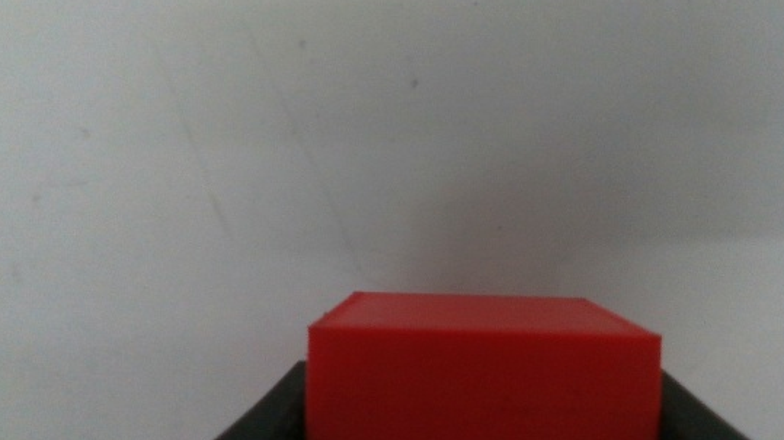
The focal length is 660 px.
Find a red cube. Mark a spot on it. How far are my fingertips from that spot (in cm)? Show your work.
Where the fingertips would meet: pixel (470, 417), depth ≈ 11.9 cm
Red cube: pixel (483, 404), depth ≈ 9.9 cm
Ahead = object depth − fingertip depth = 9.9 − 11.9 = -2.0 cm
Right of the fingertips ≈ 0.1 cm
Down from the fingertips ≈ -0.7 cm
Distance = √(ahead² + right² + down²) = √((-2.0)² + 0.1² + (-0.7)²) = 2.1 cm
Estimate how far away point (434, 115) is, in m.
0.164
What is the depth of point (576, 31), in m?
0.166
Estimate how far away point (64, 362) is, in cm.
16.0
